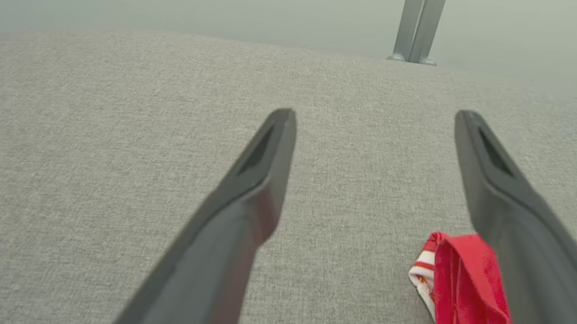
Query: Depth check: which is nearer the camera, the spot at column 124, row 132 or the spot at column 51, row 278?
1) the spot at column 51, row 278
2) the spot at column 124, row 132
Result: 1)
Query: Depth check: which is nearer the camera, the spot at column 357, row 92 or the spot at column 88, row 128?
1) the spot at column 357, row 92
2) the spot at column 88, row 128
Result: 2)
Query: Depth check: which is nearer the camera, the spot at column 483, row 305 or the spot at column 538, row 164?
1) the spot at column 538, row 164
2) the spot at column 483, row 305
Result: 2)
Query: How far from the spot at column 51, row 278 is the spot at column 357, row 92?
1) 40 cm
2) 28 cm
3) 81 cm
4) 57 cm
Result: 2)
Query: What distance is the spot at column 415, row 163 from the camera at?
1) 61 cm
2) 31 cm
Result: 2)
